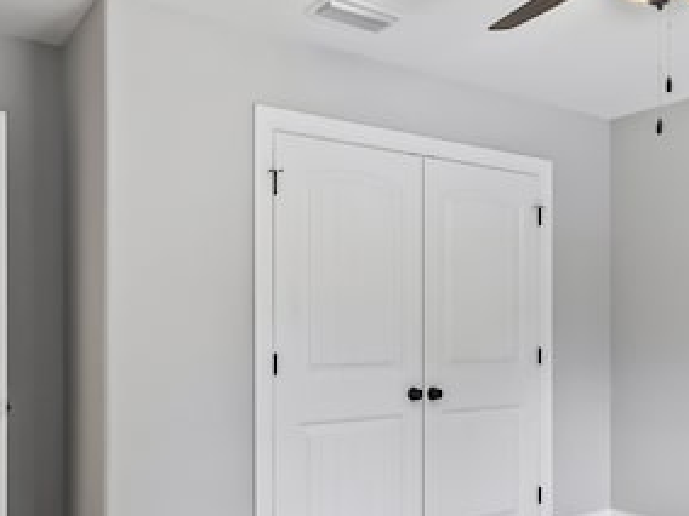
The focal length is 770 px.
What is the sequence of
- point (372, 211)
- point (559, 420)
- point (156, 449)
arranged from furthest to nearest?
point (559, 420)
point (372, 211)
point (156, 449)

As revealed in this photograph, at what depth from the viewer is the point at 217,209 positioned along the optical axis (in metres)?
3.17

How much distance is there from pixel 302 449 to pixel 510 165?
1.89 meters

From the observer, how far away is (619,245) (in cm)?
455

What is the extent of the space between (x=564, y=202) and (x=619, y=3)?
152cm

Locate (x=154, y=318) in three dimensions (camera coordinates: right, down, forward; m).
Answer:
(-0.73, 0.24, 2.98)

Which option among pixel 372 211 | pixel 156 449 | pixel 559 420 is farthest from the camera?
pixel 559 420

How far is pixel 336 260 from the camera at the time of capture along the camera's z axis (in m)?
3.47

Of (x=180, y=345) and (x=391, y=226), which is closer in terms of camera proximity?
(x=180, y=345)

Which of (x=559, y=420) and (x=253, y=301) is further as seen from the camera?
(x=559, y=420)

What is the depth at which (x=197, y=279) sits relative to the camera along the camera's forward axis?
3.10 m

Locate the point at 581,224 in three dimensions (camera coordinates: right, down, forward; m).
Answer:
(1.37, -0.19, 4.47)

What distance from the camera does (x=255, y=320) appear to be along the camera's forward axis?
3.22m

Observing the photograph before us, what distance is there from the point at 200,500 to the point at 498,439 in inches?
66.2

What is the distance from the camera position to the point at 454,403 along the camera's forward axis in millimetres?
3825

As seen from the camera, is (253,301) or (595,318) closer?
(253,301)

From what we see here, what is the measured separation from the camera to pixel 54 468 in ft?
11.0

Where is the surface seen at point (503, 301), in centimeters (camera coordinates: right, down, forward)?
(84, 24, 406)

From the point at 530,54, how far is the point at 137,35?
1.73 meters

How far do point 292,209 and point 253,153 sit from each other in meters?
0.29

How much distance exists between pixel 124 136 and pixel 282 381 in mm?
1166

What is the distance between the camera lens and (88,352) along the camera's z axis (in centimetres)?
307

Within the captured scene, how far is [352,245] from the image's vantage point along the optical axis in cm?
353
